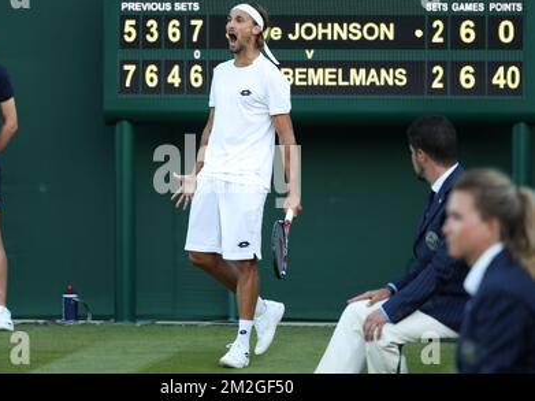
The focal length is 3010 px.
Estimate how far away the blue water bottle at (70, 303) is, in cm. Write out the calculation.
Edge pixels: (71, 284), (70, 322)
Physical size ≈ 25.4 cm
Size in the image = √((71 - 70)² + (322 - 284)²) = 38 px
Depth = focal length × physical size / size in the image = 3010 × 25.4 / 38 = 2011.9 cm
